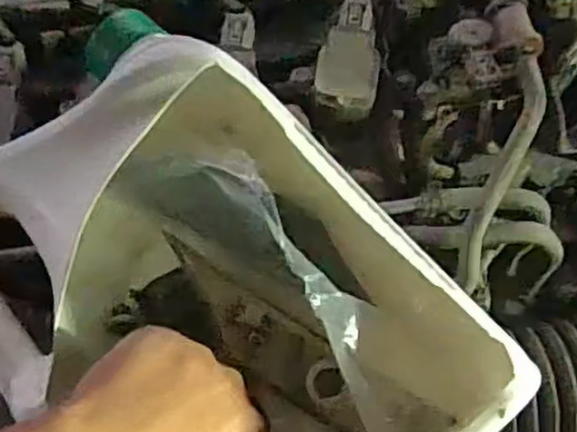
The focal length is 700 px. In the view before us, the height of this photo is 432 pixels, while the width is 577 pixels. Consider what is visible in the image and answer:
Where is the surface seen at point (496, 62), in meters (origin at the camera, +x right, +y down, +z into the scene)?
(0.132, -0.097, 0.462)

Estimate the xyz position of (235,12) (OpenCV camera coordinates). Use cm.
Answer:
(-3.7, -14.1, 50.5)

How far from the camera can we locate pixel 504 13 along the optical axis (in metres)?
0.476

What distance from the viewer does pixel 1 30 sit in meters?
0.490

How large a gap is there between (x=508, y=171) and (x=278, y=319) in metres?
0.167

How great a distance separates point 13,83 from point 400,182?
0.267 meters

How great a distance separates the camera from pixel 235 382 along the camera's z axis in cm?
32.2

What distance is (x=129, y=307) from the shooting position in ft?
1.367

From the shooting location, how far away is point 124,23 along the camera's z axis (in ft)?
1.330

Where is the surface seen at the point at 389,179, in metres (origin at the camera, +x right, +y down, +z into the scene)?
(0.069, -0.024, 0.485)

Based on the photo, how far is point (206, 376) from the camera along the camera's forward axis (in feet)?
1.018

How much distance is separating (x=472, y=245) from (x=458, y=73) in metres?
0.129

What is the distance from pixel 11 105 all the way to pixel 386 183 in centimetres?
25.6

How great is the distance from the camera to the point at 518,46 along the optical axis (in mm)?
456

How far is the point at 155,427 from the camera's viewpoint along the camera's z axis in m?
0.272

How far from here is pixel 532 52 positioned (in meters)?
0.458

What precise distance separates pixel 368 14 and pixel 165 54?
0.169 metres
